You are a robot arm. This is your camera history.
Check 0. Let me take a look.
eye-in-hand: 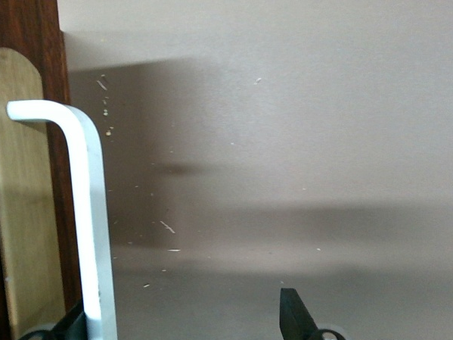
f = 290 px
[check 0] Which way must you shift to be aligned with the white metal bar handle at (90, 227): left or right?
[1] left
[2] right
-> [1] left
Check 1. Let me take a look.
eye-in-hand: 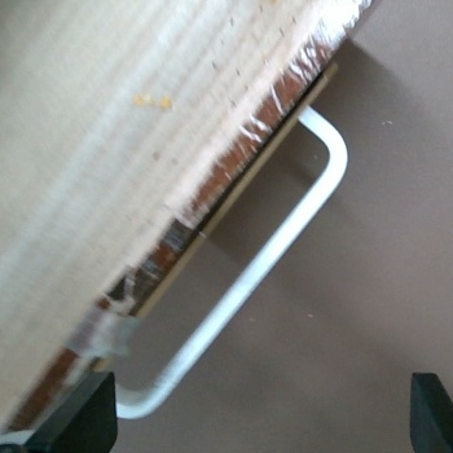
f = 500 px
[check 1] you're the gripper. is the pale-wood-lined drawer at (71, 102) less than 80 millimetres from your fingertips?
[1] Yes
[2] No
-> [2] No
